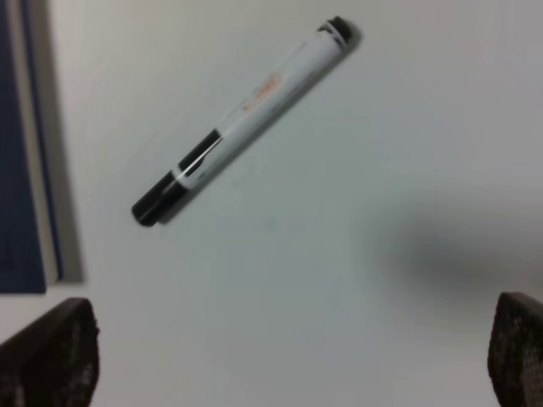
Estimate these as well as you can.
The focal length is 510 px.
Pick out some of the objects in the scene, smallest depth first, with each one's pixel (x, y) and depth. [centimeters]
1. white marker pen: [331, 40]; 24.5 cm
2. dark blue book: [31, 259]; 26.8 cm

